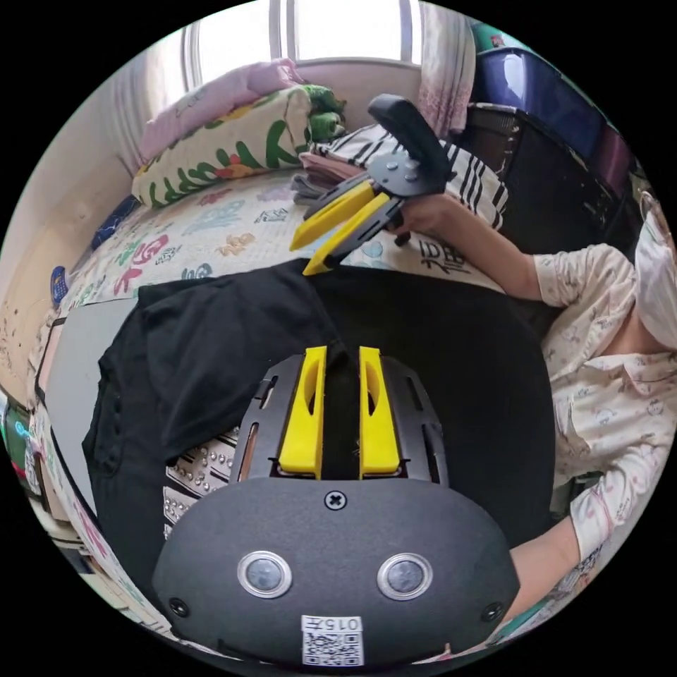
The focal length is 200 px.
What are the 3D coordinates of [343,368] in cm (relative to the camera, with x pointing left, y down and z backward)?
(-0.1, 2.8, -25.2)

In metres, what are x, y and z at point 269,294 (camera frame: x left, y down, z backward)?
(0.119, -0.084, -0.303)

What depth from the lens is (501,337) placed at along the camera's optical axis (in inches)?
10.89

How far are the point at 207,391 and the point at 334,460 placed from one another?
19.2 centimetres

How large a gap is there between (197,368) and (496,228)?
0.654 m

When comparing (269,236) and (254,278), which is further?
(269,236)

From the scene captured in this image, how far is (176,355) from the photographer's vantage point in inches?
10.23

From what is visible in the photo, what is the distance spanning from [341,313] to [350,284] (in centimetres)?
6.2

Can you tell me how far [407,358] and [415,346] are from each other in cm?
2.2

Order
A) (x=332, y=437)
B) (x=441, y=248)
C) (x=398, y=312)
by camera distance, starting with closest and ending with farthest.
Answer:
1. (x=332, y=437)
2. (x=398, y=312)
3. (x=441, y=248)

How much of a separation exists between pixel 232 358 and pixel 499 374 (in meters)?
0.400

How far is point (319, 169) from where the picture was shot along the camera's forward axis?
0.396m

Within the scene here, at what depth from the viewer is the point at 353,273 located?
0.329 m

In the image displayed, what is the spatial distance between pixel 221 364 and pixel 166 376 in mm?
113

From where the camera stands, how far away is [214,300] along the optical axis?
1.001 feet

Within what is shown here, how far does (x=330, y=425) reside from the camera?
221mm

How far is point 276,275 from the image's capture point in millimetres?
318

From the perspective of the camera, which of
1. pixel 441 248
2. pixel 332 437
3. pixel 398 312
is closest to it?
pixel 332 437

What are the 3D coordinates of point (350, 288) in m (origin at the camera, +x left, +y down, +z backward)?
(-0.013, -0.093, -0.311)

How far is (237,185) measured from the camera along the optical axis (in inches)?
25.55

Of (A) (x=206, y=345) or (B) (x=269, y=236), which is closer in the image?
(A) (x=206, y=345)

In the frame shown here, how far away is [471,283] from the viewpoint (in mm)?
341
